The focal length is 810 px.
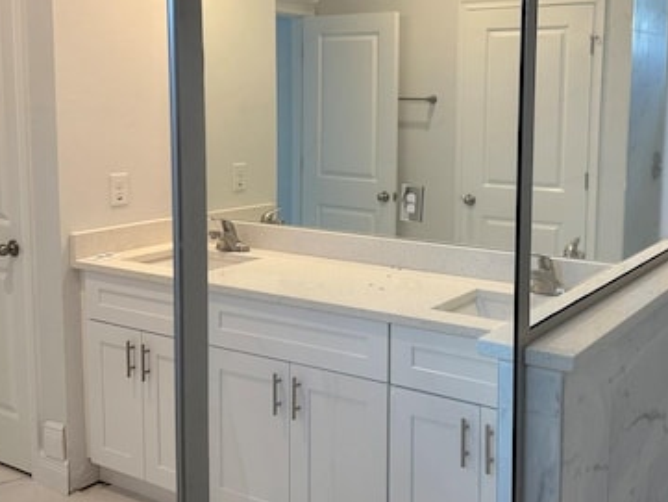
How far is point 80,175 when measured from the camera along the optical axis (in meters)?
3.02

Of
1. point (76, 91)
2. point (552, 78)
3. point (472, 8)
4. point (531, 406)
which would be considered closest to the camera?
point (531, 406)

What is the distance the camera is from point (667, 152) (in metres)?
2.33

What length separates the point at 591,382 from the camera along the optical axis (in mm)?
1537

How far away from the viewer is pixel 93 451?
10.4ft

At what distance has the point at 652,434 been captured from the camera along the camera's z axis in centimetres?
188

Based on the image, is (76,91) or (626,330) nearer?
(626,330)

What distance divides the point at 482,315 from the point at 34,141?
177 cm

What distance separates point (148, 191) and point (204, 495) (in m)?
2.18

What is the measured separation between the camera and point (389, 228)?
8.91 feet

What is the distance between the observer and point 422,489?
7.24ft

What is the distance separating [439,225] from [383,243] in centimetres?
21

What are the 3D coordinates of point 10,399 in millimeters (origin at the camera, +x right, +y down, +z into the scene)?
(-1255, 571, 3352)

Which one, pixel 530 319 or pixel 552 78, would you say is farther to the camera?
pixel 552 78

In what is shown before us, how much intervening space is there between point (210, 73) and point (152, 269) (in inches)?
71.6

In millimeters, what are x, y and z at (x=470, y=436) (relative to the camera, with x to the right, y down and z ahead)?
(356, 477, 2100)

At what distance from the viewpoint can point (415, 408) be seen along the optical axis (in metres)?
2.18

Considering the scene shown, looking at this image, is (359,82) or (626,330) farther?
(359,82)

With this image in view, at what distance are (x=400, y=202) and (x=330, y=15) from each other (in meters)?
0.67

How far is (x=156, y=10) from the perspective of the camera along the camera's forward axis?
3147 mm

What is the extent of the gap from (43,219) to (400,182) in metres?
1.32

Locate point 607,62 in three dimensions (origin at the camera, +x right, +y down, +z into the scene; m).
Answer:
(0.79, -0.54, 2.23)

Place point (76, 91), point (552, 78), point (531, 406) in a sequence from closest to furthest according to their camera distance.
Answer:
point (531, 406) → point (552, 78) → point (76, 91)
